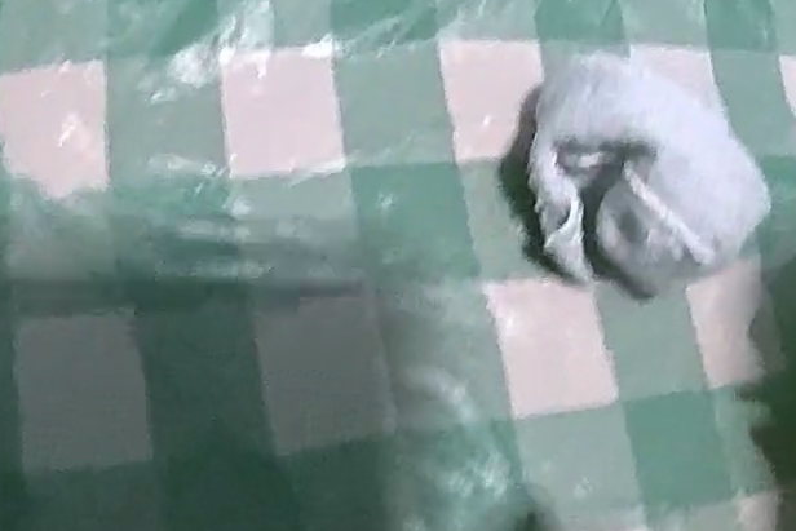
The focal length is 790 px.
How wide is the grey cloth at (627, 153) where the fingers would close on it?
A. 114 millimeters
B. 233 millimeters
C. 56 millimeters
C

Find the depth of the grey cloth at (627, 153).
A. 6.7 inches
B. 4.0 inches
A

